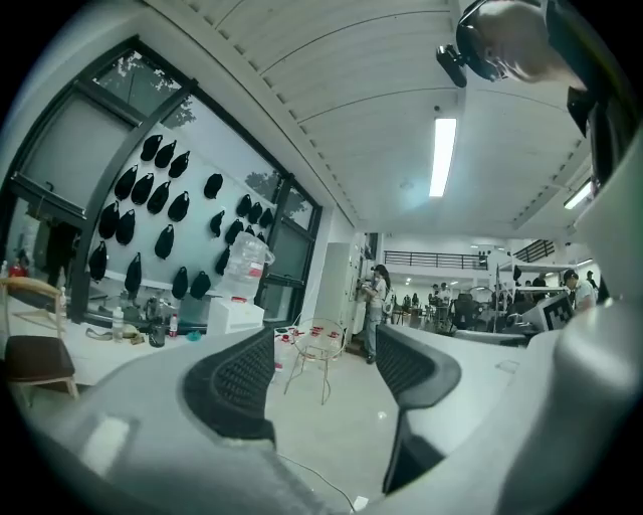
Is the distance from the camera to the spot at (366,279) greater than the distance to the spot at (191,282)?
Answer:
yes
How far does the spot at (367,147) lie from the point of view of this shot?
Answer:
5.8 feet
From where the camera stands, is the spot at (184,301) or the spot at (269,319) closer?
Answer:
the spot at (184,301)
Looking at this photo, what's the depth of the spot at (348,175)?
Answer:
7.9 feet
Measure the spot at (366,279) to the spot at (367,147), straight line.
Answer:
7.8 feet
Tell me the distance between the spot at (184,301) and the spot at (199,204).
Answer:
3.0 feet
In this picture, how far from the camera is the spot at (199,204)?
Answer:
3.8 feet
